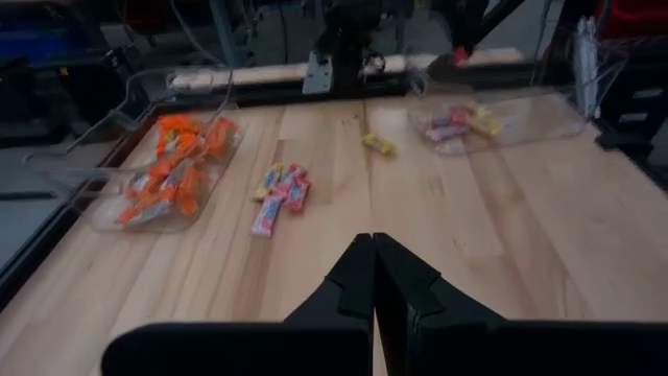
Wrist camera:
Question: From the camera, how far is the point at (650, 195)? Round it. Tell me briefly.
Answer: It's roughly 38 centimetres from the lens.

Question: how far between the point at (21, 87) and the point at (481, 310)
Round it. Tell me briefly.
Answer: They're about 283 centimetres apart.

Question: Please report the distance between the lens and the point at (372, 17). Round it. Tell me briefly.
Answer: The camera is 52 centimetres from the point at (372, 17).

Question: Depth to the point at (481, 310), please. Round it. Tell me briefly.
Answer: 6 centimetres, roughly.

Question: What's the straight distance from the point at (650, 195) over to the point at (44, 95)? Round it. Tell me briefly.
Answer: Best guess: 283 centimetres.

